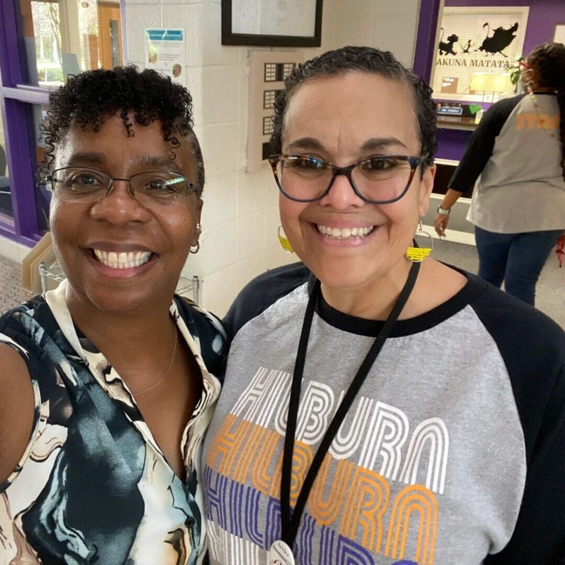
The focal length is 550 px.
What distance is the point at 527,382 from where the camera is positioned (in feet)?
3.07

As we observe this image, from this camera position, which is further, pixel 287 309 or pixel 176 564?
pixel 287 309

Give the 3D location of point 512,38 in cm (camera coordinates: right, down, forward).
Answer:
(323, -343, 771)

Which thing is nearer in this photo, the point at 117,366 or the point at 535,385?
the point at 535,385

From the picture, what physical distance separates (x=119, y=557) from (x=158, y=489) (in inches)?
5.0

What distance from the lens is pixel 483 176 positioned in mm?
3178

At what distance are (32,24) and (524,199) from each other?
9.83 ft

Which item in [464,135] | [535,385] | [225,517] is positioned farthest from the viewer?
[464,135]

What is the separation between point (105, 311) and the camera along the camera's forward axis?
1076mm

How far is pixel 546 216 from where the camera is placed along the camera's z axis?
2982mm

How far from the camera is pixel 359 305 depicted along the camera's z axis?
1.12 m

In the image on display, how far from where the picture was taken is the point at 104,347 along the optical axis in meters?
1.12

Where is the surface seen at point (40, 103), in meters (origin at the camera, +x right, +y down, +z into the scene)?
(-1.38, -1.02, 3.12)

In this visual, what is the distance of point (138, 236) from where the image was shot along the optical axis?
1035 millimetres

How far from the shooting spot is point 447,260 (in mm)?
4965

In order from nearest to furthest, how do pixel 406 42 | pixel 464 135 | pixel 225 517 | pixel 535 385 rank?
pixel 535 385 → pixel 225 517 → pixel 406 42 → pixel 464 135

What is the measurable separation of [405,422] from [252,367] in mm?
386

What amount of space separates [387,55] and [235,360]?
718 millimetres

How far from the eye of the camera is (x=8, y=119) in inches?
129

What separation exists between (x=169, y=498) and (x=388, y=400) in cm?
45

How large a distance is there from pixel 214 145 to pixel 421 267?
149 centimetres

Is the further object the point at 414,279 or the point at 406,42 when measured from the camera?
the point at 406,42

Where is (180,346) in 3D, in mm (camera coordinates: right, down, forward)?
(-243, 152, 1300)
